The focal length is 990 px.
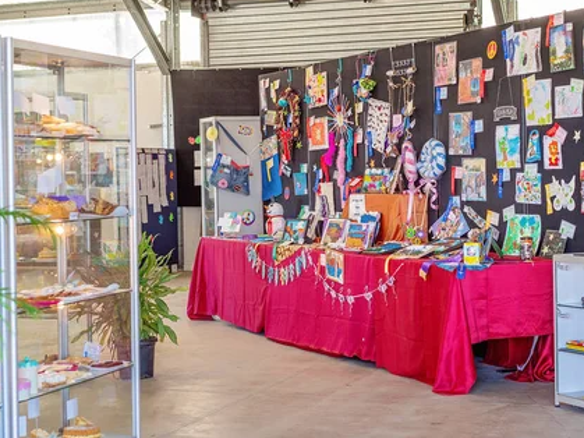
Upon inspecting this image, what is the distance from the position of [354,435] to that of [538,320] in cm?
174

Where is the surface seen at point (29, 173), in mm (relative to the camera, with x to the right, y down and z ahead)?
(-1244, -215, 4702)

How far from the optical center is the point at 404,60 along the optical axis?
27.0 ft

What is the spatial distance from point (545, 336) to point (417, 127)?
81.8 inches

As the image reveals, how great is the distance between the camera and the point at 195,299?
10455 millimetres

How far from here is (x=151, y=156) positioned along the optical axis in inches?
569

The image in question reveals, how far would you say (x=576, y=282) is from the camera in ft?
20.5

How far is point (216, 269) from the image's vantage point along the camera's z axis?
1014cm

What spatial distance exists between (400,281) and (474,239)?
62 cm

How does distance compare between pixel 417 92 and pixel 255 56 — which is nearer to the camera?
pixel 417 92

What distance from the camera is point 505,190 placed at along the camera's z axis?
24.0ft

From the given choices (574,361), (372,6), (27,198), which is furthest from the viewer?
(372,6)

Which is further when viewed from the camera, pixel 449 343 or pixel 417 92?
pixel 417 92

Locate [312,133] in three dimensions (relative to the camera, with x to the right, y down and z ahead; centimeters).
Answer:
(20, -83, 954)

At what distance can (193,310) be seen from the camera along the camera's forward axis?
1047cm

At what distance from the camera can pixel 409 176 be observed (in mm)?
8063

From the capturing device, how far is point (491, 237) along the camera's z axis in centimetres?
727

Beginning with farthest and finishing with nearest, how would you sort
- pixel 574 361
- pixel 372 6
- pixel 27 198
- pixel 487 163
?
pixel 372 6
pixel 487 163
pixel 574 361
pixel 27 198

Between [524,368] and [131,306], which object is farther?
[524,368]

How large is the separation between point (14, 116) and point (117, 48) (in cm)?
1148

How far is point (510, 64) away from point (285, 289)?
9.35 ft

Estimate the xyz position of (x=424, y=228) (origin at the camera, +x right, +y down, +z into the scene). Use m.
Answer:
(1.06, 0.07, 7.96)

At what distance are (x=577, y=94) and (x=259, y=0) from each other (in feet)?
28.5
